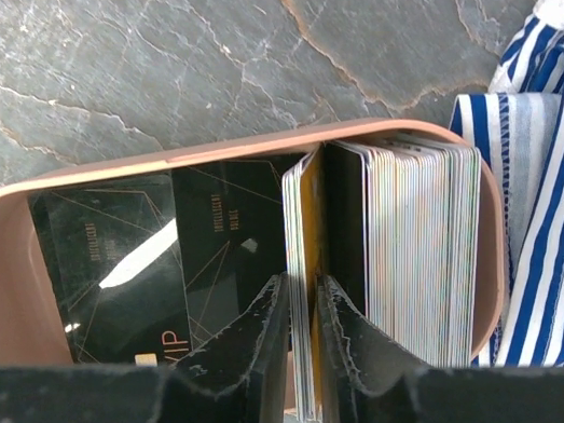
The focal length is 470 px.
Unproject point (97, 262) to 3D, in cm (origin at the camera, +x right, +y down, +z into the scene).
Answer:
(-7.1, 2.0, 18.3)

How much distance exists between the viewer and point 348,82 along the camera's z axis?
0.615 ft

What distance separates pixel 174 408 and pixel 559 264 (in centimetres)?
17.4

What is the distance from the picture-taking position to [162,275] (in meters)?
0.185

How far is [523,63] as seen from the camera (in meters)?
0.174

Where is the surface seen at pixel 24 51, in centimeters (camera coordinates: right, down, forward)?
(-9.5, -5.9, 18.0)

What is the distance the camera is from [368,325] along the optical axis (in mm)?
97

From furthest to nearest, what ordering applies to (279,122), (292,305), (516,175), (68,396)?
1. (279,122)
2. (516,175)
3. (292,305)
4. (68,396)

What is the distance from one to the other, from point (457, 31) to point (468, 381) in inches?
7.23

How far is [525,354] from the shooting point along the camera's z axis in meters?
0.176

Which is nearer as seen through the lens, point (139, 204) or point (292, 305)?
point (292, 305)

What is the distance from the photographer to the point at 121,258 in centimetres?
18.3

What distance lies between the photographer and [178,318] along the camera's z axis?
189 millimetres

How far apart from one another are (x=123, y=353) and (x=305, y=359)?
0.291 ft

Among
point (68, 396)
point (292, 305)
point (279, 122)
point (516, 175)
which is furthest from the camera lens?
point (279, 122)

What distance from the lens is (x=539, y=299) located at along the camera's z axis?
6.73 inches

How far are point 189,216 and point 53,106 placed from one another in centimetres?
6.8

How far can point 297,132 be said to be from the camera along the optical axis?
0.170 m

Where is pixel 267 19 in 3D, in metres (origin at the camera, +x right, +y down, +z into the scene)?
(-0.005, -0.073, 0.181)

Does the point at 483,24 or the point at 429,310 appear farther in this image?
the point at 483,24

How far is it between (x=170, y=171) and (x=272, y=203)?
0.039 meters

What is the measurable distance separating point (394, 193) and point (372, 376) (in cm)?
7.8
